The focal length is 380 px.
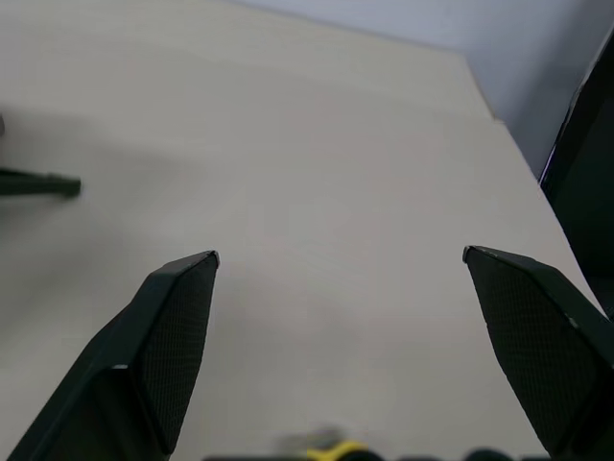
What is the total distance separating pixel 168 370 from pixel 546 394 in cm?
7.1

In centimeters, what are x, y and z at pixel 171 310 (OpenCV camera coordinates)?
(-2.4, 1.5, 7.0)

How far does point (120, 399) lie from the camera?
5.9 centimetres

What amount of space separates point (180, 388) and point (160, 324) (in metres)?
0.02

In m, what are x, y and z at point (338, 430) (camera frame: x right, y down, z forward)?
(0.015, 0.085, 0.158)

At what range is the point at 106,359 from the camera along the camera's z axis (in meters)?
0.06

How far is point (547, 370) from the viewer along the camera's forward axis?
7.0 cm

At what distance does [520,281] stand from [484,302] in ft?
0.06

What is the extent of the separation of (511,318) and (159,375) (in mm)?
72

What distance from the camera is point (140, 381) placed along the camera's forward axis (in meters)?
0.06

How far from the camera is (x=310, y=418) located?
0.16 metres

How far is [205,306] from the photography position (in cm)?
9.4

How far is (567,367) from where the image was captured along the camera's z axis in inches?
2.56

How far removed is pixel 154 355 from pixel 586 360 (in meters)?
0.07

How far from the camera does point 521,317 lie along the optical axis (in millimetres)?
78

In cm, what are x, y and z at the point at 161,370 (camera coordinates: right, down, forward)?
(-2.5, 2.5, 6.6)

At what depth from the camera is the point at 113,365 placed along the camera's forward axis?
0.06 meters
